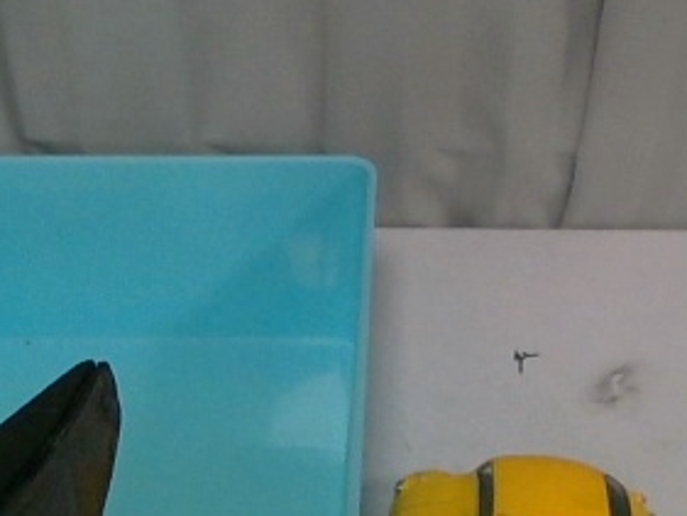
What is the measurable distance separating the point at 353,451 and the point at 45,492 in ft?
0.738

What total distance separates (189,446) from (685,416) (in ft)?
0.743

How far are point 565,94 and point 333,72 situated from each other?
0.123 metres

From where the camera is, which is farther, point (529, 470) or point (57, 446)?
point (529, 470)

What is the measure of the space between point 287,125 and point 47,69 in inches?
4.94

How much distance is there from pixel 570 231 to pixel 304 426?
216mm

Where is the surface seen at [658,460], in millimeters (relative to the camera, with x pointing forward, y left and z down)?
(434, -140, 89)

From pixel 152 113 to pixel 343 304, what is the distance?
143 millimetres

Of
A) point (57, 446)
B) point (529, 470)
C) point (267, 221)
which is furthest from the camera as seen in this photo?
point (267, 221)

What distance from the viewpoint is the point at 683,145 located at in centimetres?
52.2

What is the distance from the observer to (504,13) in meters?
0.463

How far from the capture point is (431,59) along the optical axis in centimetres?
48.4

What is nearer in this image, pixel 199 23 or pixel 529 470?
pixel 529 470

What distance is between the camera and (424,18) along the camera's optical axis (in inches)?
18.35

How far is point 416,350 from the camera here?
0.493 m

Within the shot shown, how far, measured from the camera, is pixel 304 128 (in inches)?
20.53

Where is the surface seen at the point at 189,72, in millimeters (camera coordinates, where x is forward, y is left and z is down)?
(496, 78, -95)

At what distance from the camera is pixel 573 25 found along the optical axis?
1.558ft

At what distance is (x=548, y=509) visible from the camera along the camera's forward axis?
14.18 inches

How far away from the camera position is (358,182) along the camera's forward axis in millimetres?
441

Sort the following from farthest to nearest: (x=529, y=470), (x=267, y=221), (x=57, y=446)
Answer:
(x=267, y=221)
(x=529, y=470)
(x=57, y=446)

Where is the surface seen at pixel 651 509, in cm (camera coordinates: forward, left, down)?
(41.2, -12.9, 10.5)
